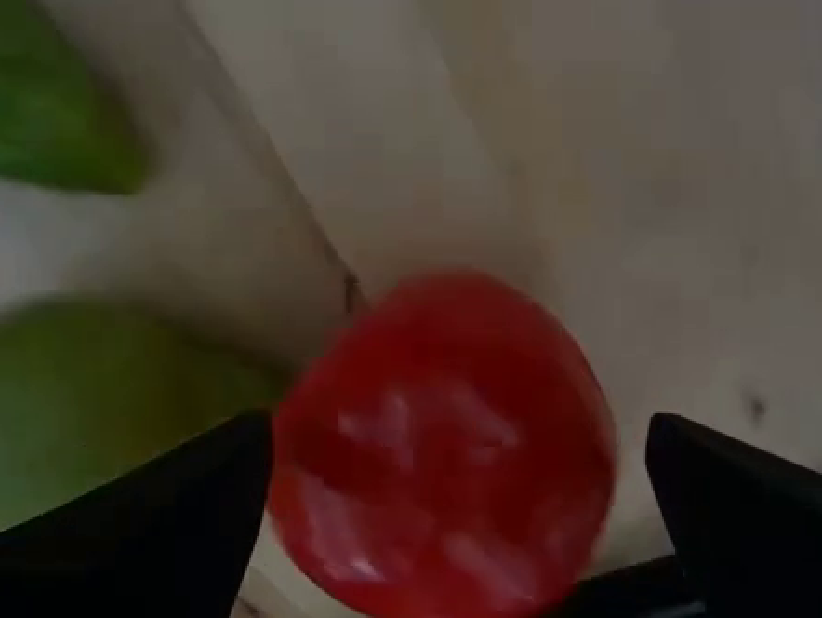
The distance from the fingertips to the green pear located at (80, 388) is 3.6 in.
